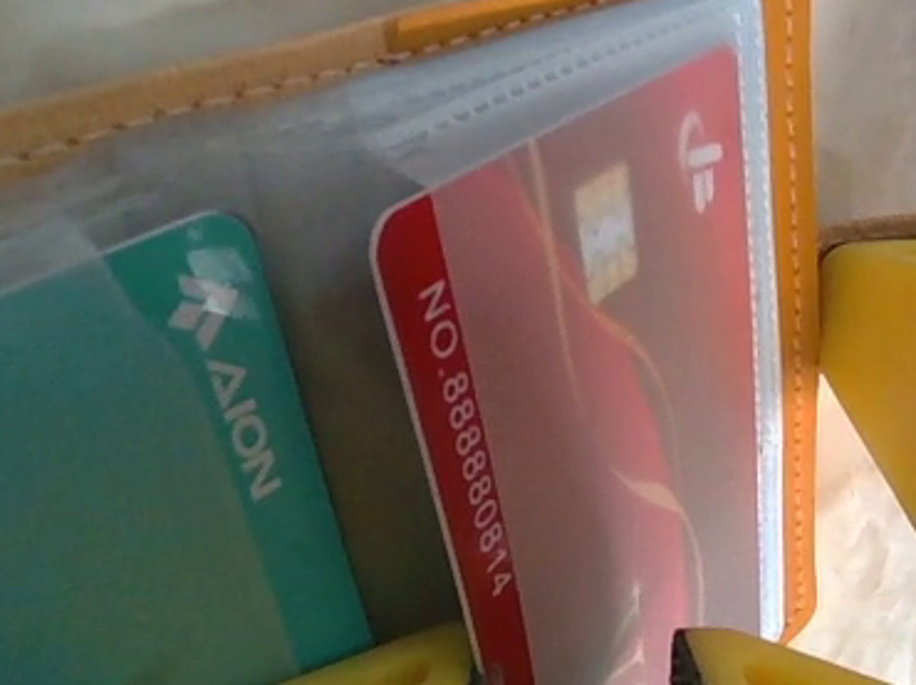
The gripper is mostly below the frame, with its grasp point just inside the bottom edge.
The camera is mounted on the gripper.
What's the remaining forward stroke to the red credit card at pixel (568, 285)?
0.9 cm
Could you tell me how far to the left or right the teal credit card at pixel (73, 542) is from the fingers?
left 3.5 cm
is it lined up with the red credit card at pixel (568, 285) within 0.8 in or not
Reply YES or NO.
NO
